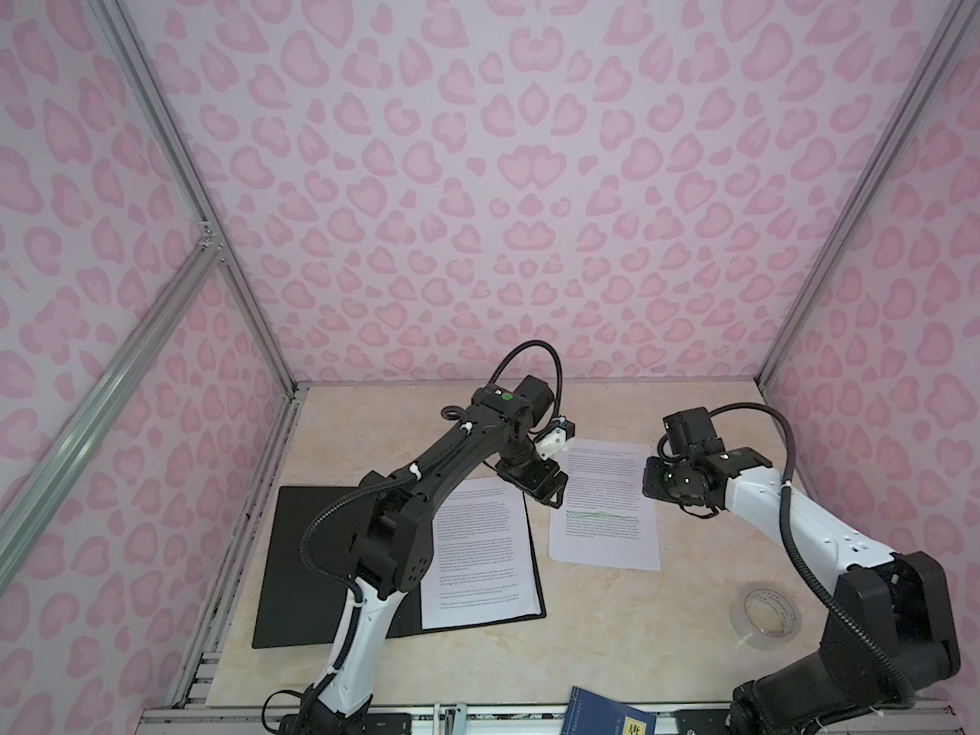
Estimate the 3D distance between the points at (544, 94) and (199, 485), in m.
0.915
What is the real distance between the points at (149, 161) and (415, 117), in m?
0.429
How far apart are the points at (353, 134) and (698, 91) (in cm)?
56.9
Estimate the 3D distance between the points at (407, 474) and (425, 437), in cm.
54.6
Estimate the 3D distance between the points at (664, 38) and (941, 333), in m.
0.629
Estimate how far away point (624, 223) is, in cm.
96.7
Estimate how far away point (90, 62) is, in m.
0.682
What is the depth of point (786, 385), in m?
1.202
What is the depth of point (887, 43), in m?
0.752
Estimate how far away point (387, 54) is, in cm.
75.9
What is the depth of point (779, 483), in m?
0.586
